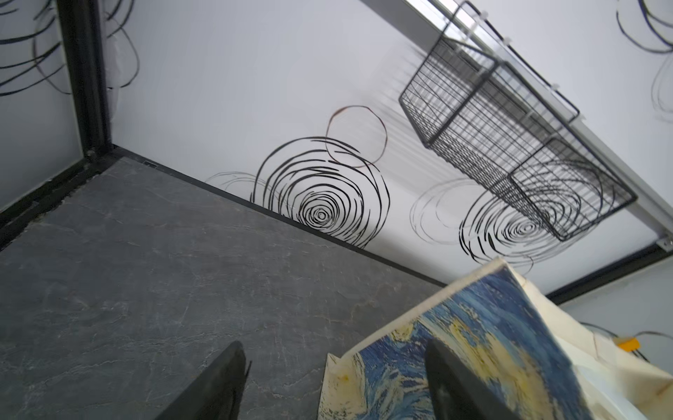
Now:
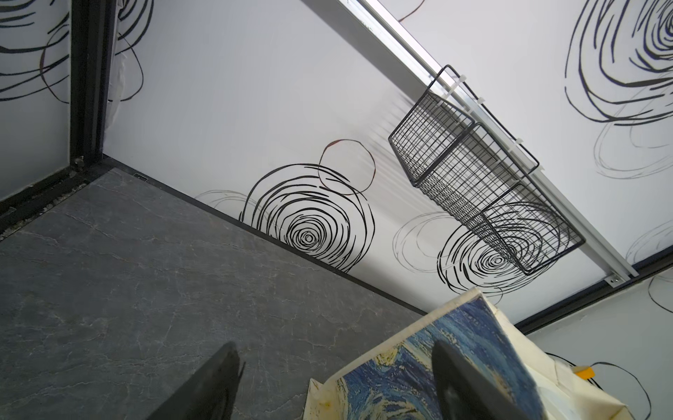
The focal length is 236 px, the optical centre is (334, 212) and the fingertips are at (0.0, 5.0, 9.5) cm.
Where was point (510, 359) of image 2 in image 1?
[540, 334]
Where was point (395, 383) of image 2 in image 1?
[411, 359]
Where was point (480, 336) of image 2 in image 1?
[504, 310]
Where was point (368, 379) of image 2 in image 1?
[384, 355]
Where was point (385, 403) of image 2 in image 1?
[401, 379]
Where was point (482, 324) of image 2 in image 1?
[507, 297]
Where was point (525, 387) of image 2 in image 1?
[558, 366]
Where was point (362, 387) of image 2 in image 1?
[378, 362]
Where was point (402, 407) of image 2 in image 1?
[419, 383]
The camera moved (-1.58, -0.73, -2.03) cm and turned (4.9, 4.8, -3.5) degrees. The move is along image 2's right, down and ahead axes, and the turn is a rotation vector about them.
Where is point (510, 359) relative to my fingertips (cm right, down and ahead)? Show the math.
Match in image 1: (540, 334)
Lens distortion: small
With the camera's turn undone = (540, 334) rotated by (-4.9, -4.8, 3.5) degrees = (508, 363)
Disparity in y = 363 - 359 = 4 px, too small to triangulate
Depth by eye ~ 18.7 cm
Right of the camera ~ 14.1 cm
Down from the camera ~ 10.9 cm
Offset = (right, down, depth) - fingertips = (14.1, 10.9, 18.7) - (0.0, 5.0, 9.5) = (14.1, 5.9, 9.2) cm
If I closed now, would that point be between the fingertips? no
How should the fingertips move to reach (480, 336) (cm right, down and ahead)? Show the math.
Match in image 1: (504, 310)
Lens distortion: small
With the camera's turn undone = (504, 310) rotated by (-4.9, -4.8, 3.5) degrees = (475, 338)
Disparity in x = 475 - 480 = -5 px, too small to triangulate
Depth by eye ~ 21.1 cm
Right of the camera ~ 13.1 cm
Down from the camera ~ 10.4 cm
Offset = (right, down, depth) - fingertips = (13.1, 10.4, 21.1) - (0.0, 5.0, 9.5) = (13.1, 5.4, 11.6) cm
If I closed now, would that point be between the fingertips? no
